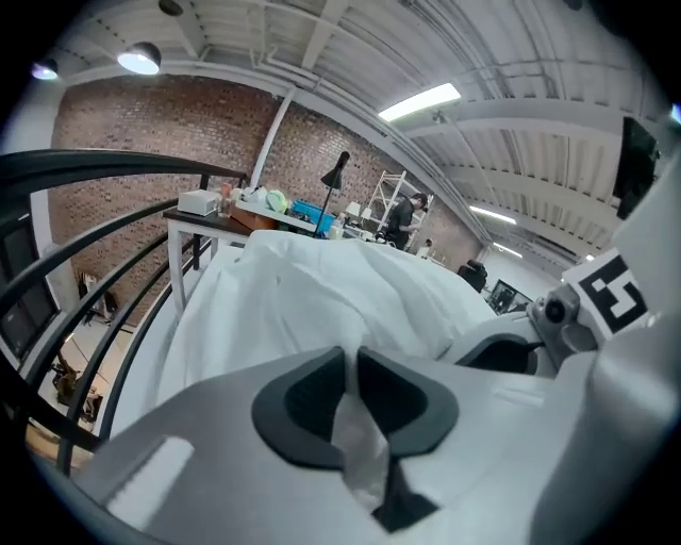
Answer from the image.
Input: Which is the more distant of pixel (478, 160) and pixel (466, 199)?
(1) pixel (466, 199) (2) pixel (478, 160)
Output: 1
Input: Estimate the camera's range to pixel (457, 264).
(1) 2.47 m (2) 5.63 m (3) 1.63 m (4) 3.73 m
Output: 2
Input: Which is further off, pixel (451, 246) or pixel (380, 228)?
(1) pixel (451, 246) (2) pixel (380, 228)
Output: 1
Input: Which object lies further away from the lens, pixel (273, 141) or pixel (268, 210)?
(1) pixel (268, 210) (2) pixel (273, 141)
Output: 2
